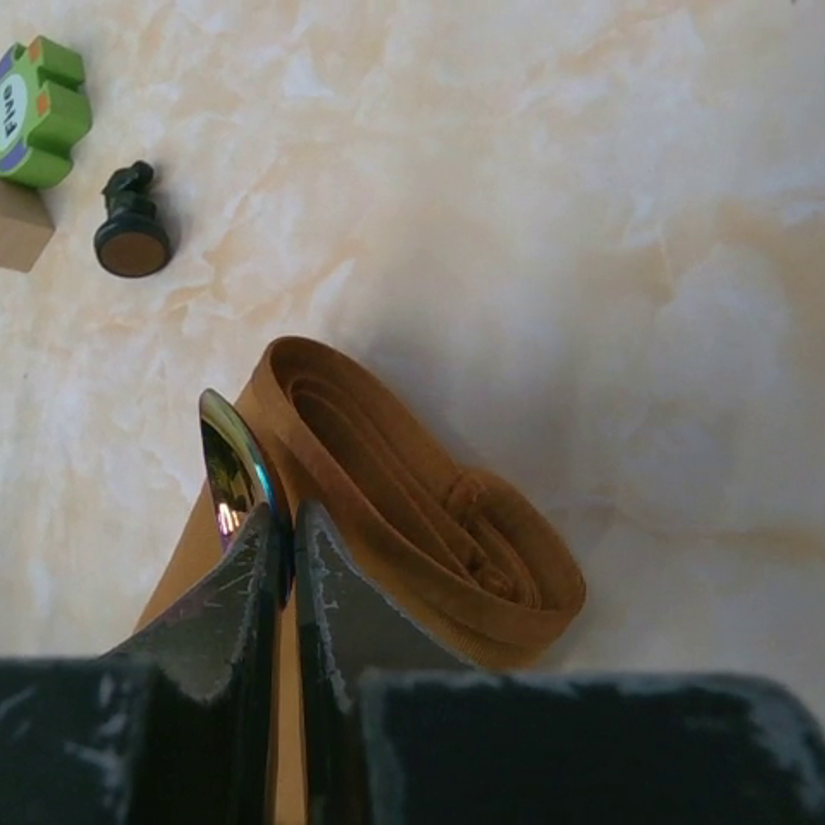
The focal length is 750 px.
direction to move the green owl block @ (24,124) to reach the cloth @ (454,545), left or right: right
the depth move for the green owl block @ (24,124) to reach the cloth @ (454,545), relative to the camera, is closer
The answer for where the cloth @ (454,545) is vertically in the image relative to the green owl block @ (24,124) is down.
